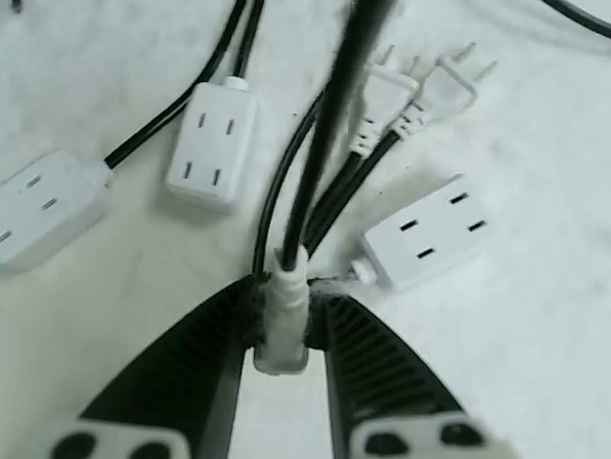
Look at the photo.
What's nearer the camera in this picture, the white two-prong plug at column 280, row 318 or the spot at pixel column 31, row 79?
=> The white two-prong plug at column 280, row 318.
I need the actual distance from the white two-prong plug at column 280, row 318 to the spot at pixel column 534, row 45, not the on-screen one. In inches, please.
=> 6.9 inches.
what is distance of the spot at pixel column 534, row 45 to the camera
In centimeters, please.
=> 21.0 centimeters.
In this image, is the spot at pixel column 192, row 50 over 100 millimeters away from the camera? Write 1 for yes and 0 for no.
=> 1
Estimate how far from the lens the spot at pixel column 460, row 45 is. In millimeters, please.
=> 212 millimeters.
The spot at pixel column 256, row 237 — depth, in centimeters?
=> 19.1 centimeters.
